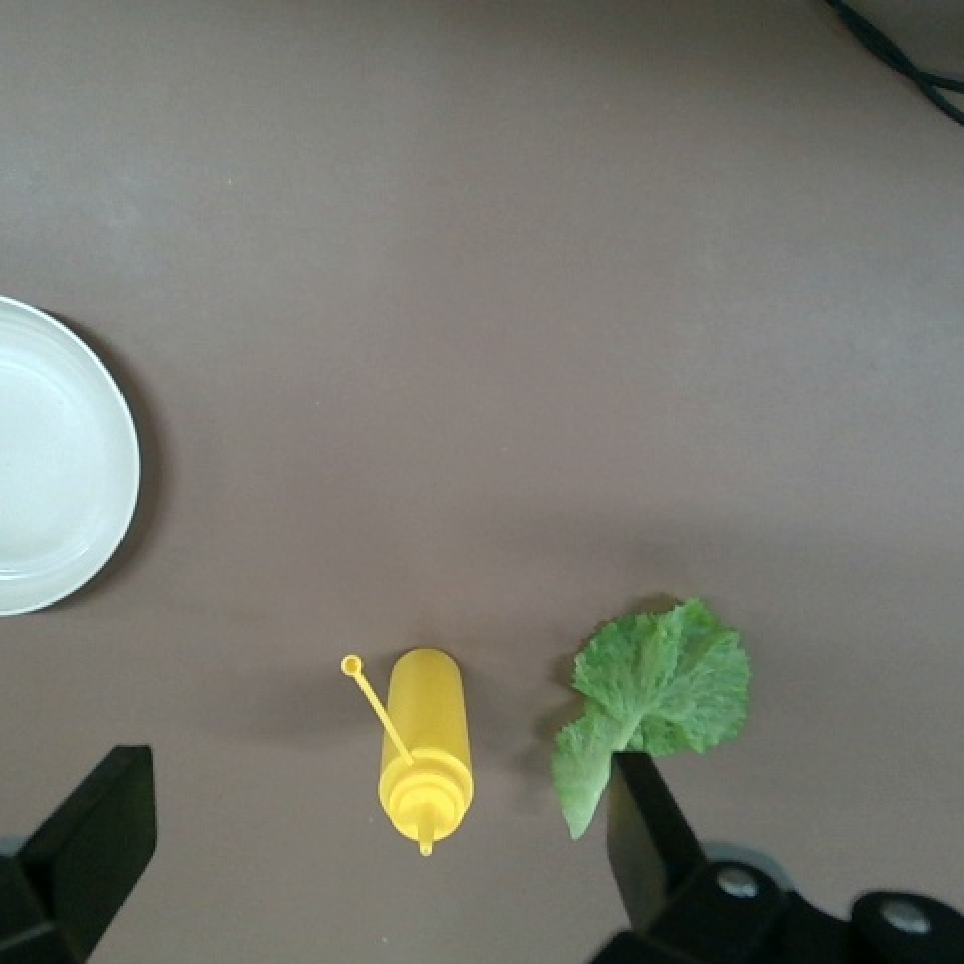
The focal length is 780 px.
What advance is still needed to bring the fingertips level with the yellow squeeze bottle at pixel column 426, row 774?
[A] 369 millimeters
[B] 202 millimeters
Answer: [B] 202 millimeters
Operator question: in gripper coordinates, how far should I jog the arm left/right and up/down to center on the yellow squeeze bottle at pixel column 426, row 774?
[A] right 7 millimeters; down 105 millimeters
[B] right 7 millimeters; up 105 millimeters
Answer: [A] right 7 millimeters; down 105 millimeters
